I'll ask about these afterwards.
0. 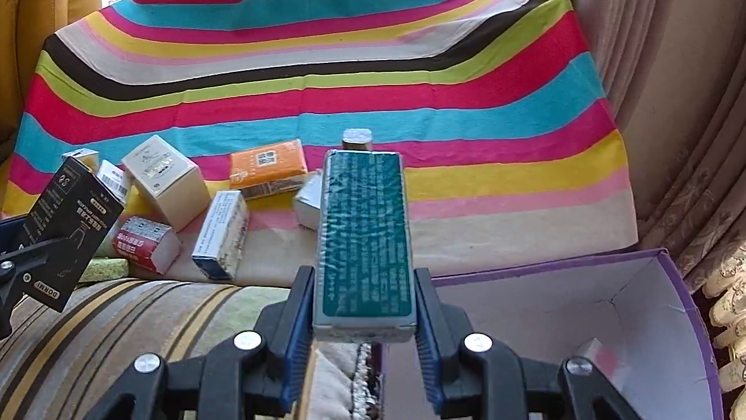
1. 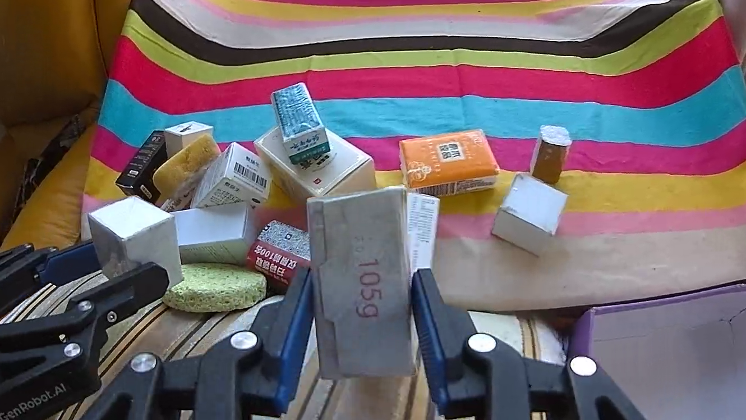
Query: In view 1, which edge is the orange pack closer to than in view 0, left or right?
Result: right
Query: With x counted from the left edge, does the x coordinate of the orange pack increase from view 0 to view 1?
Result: yes
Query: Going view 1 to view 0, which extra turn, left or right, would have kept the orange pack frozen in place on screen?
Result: left
